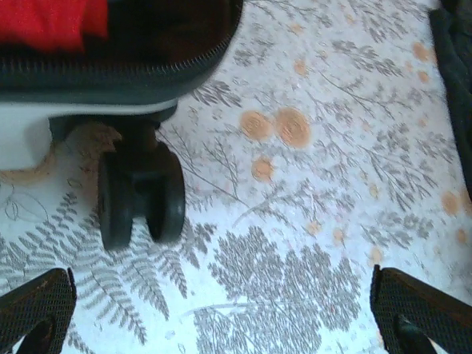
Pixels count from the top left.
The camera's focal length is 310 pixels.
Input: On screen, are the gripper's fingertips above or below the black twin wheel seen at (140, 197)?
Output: below
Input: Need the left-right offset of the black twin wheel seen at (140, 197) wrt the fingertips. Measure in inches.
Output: left: 1.6
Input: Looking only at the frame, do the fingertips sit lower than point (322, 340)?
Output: no
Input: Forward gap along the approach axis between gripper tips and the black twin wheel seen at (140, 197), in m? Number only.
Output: 0.068
